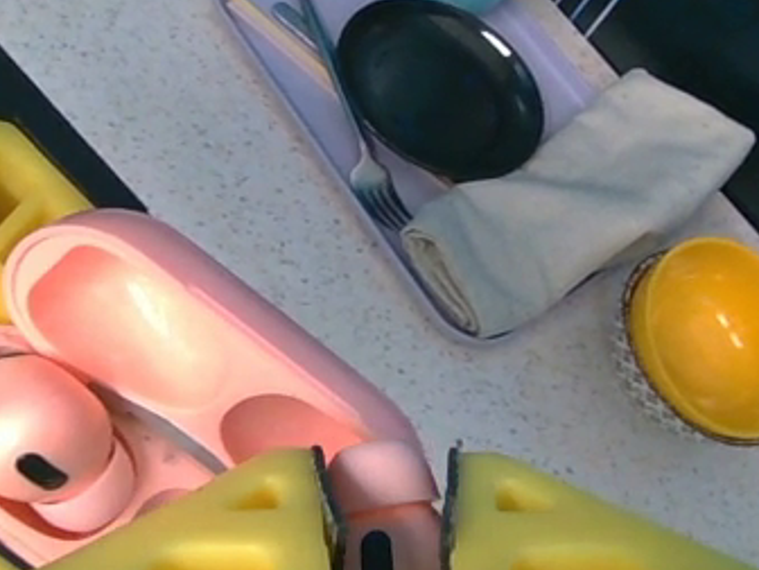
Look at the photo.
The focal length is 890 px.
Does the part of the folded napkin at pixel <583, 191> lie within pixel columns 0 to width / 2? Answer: No.
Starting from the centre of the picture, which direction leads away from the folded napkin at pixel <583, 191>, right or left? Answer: Left.
